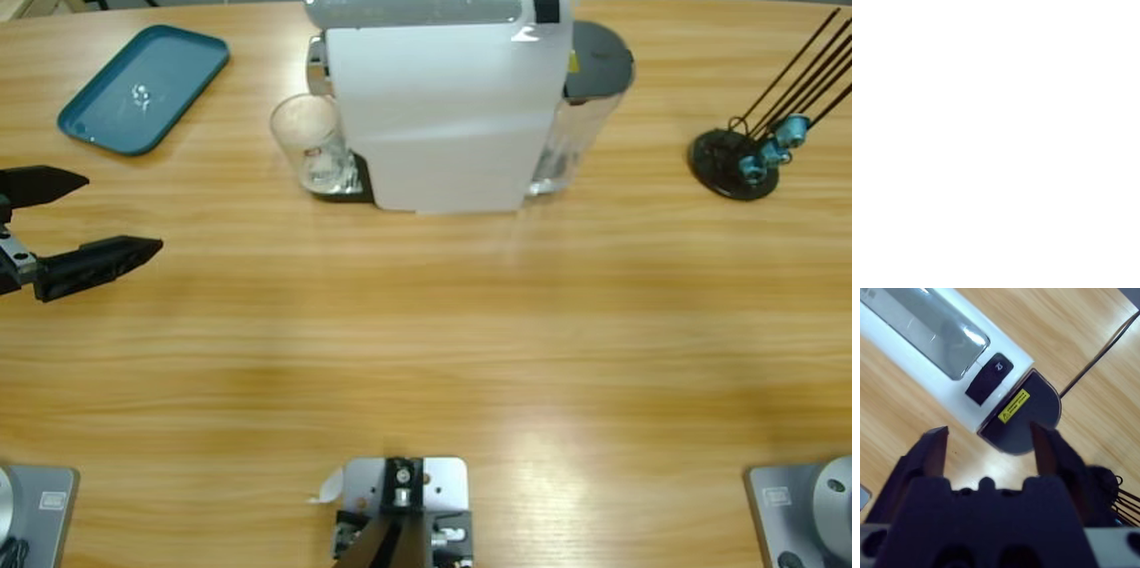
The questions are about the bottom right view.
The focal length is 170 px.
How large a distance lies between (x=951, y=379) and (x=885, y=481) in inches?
13.28

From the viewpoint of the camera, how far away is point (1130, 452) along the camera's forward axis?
406 mm

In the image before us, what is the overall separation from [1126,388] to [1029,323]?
9.77 inches

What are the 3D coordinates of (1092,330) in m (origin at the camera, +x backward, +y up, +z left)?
(-0.388, 0.203, -0.193)

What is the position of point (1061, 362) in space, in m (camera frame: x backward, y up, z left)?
(-0.387, 0.138, -0.130)

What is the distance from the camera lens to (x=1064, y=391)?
38.5 cm

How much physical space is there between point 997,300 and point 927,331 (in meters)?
0.287

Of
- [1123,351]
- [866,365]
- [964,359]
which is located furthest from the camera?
[1123,351]

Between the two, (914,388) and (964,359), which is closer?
(964,359)

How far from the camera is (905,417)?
36.5 centimetres

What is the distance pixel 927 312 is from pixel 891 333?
0.130ft

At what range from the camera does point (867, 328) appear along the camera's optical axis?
16.6 cm

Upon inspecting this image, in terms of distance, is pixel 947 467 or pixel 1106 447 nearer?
pixel 947 467

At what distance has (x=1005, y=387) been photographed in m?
0.160

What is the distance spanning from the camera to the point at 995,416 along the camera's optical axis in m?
0.213

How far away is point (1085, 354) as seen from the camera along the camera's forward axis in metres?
0.389

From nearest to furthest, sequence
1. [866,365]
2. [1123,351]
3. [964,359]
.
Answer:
[964,359] → [866,365] → [1123,351]

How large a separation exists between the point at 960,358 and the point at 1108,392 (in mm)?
359

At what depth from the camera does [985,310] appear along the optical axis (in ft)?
1.219

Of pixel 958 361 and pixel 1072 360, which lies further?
pixel 1072 360

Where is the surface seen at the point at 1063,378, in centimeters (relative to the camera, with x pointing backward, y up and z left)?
(-38.8, 10.5, -13.5)

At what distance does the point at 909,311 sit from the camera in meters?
0.153

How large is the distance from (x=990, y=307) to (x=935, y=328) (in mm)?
273
